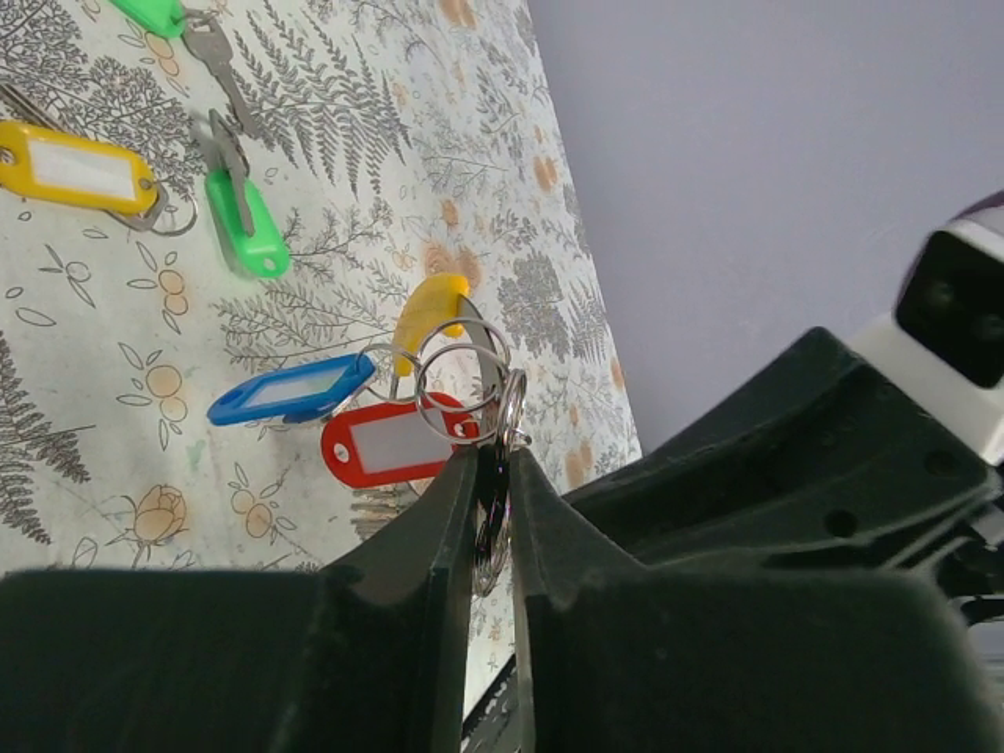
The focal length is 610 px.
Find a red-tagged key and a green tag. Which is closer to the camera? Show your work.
Red-tagged key: at (374, 446), depth: about 16.5 cm
Green tag: at (262, 251), depth: about 24.0 cm
Compare the depths: 16.5 < 24.0
Closer: red-tagged key
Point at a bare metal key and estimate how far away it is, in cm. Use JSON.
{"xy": [207, 43], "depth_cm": 24.9}
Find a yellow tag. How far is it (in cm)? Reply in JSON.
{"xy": [65, 168], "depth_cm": 18.3}
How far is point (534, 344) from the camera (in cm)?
50.1
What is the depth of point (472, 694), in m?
0.32
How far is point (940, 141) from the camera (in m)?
0.62
